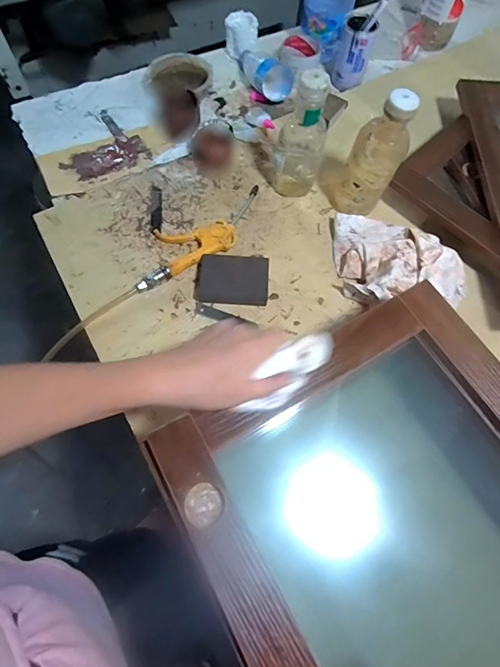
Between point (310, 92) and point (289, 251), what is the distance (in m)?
0.225

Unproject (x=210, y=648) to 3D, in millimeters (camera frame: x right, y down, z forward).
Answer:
(-103, 808, 1113)

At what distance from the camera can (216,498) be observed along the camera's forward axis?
372 millimetres

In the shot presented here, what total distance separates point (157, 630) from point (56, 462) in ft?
1.820

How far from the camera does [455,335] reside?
1.420ft

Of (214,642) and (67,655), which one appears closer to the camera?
(67,655)

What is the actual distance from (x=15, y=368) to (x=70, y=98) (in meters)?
0.659

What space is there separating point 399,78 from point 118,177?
60.7 cm

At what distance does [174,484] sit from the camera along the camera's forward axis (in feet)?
1.195

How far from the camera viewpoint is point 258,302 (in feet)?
1.905

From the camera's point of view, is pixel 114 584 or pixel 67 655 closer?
pixel 67 655

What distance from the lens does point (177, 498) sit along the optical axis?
0.363 m

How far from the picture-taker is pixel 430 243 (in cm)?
56.8

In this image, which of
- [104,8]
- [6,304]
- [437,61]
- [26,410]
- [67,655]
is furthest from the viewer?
[6,304]

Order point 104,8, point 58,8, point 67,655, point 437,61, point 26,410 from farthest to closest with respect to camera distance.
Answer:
point 104,8
point 58,8
point 437,61
point 67,655
point 26,410

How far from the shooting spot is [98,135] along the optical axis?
0.705 metres

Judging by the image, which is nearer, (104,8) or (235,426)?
(235,426)

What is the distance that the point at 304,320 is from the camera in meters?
0.585

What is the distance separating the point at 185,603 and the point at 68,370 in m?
1.023

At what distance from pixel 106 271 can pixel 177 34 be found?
1409mm

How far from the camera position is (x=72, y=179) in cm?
66.4

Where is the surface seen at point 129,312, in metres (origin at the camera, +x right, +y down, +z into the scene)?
(-0.174, -0.033, 0.572)

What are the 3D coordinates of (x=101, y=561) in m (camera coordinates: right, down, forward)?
(-0.375, 0.567, 1.055)
